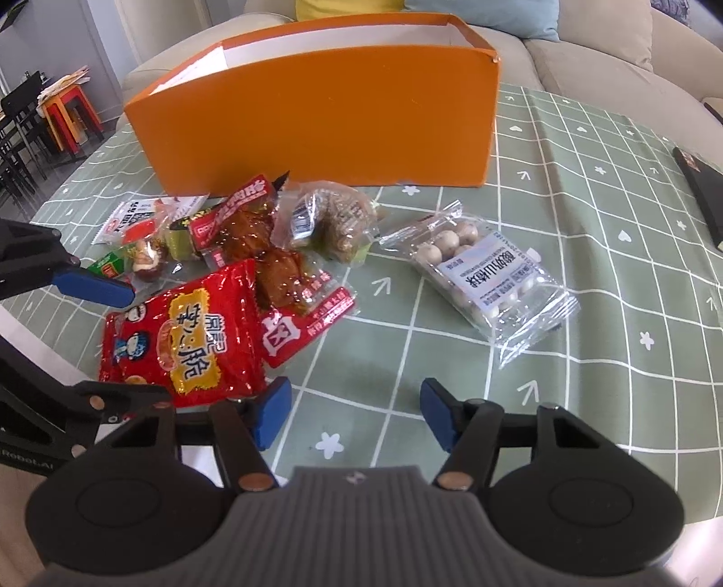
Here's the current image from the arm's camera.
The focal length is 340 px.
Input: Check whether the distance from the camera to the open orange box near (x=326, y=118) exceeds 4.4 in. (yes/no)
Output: Yes.
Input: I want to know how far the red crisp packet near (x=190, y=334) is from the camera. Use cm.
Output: 16.9 cm or so.
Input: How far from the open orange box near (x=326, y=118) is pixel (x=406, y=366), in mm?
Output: Approximately 172 mm.
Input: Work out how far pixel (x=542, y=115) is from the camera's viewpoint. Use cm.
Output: Its depth is about 31.8 cm.
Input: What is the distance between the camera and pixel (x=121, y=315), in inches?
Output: That's 7.1 in.
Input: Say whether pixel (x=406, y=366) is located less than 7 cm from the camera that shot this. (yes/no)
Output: No.
